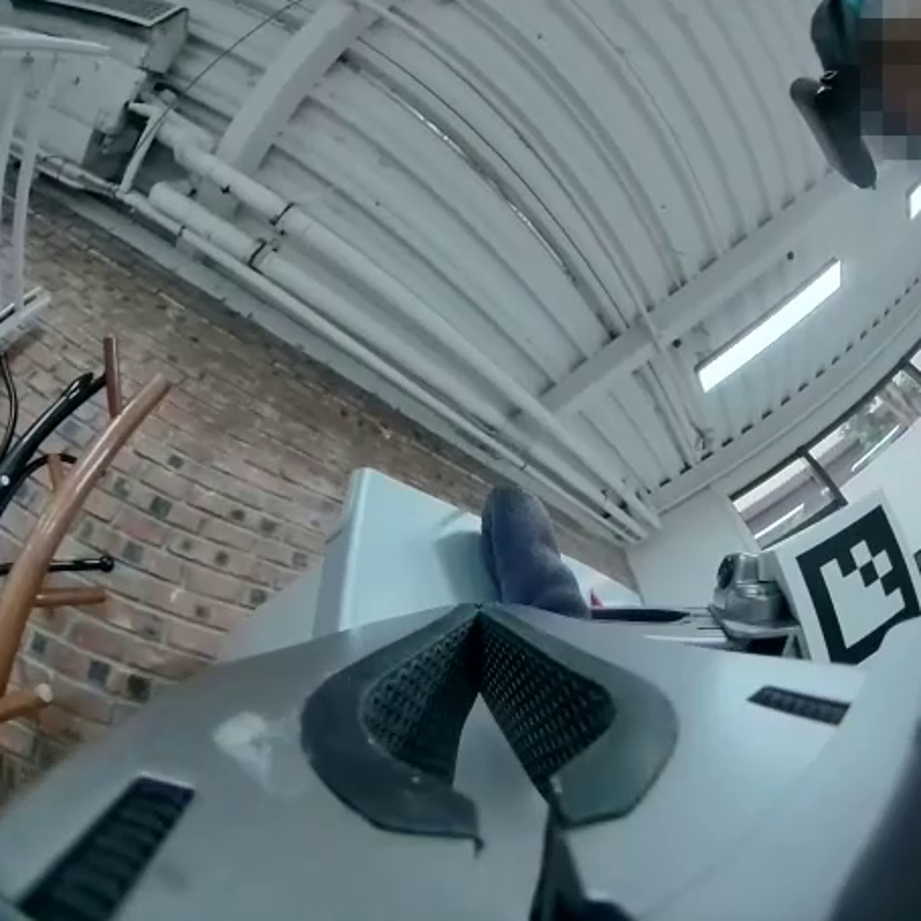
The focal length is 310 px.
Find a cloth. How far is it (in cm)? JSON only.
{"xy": [527, 559], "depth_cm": 16.7}
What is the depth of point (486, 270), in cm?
128.5
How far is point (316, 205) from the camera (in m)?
0.972
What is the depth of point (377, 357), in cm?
110.6
